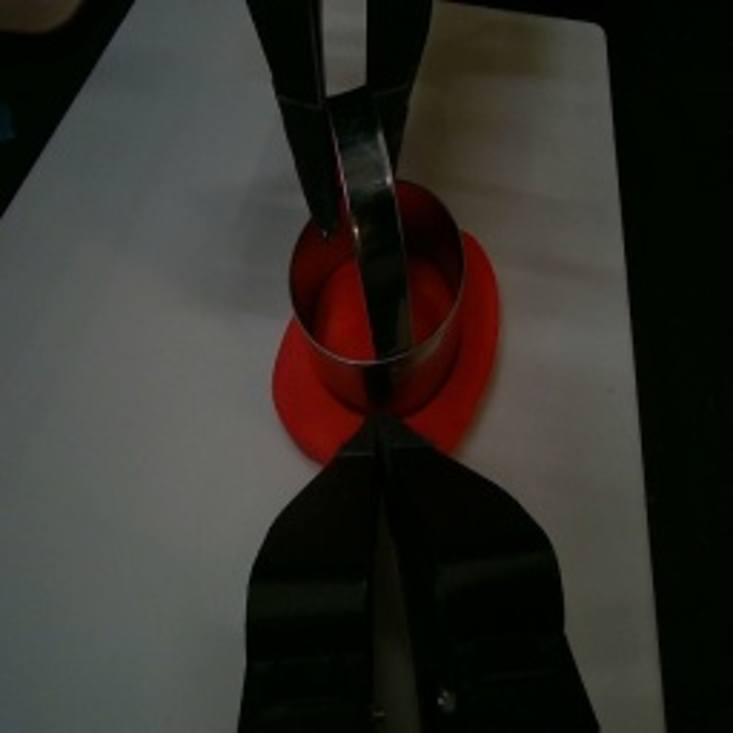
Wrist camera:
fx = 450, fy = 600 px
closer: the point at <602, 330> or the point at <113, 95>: point at <602, 330>
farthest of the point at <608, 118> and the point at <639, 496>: point at <608, 118>
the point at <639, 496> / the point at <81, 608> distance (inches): 7
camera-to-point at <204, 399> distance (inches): 6
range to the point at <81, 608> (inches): 5
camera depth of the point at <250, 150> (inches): 8
